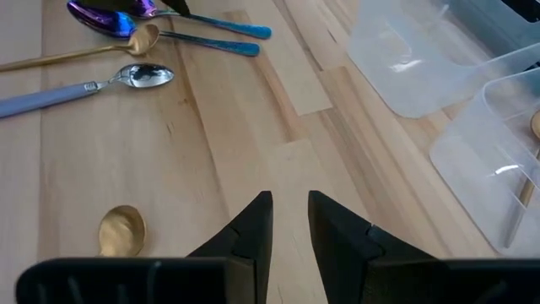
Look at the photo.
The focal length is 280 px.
### How far off is the iridescent spoon located at (113, 24) from the hand's fingertips in m? Roughly is fine.
0.29

### Is the gold spoon located at (122, 226) right of the gripper or left of it?
left

### How far in front of the tool tip does the gold spoon located at (122, 226) sit along the gripper's axis, ignoring sideways offset in m? Roughly is fine.
0.07

